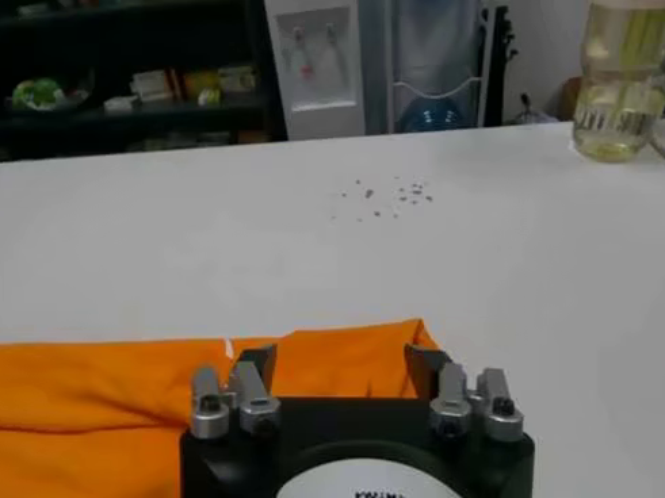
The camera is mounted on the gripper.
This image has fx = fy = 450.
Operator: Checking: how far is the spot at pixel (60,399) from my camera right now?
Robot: 34.5 cm
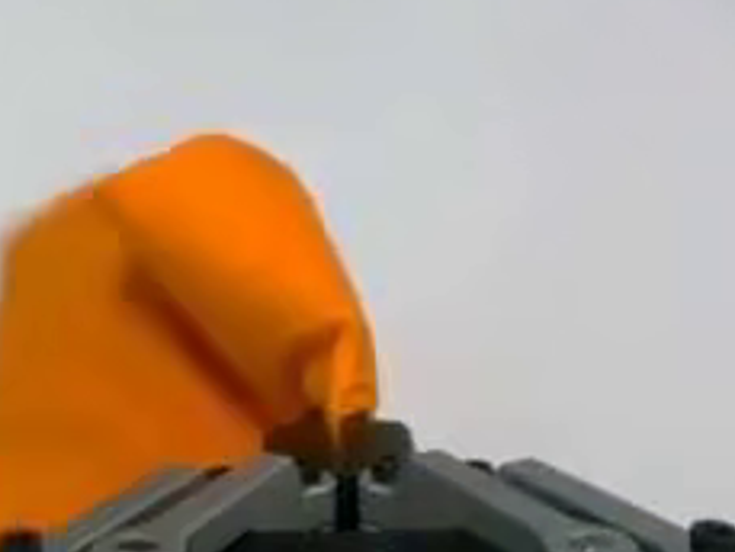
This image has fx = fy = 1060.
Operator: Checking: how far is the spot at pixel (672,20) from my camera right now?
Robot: 57.0 cm
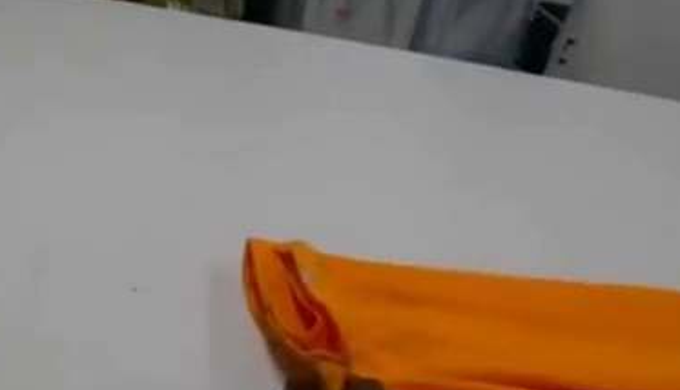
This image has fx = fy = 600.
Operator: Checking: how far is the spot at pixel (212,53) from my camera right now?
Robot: 51.0 cm
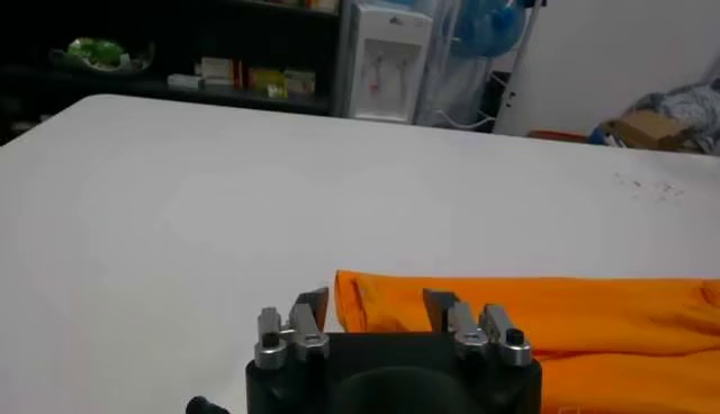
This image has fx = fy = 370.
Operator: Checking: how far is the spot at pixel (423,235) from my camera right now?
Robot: 38.5 cm
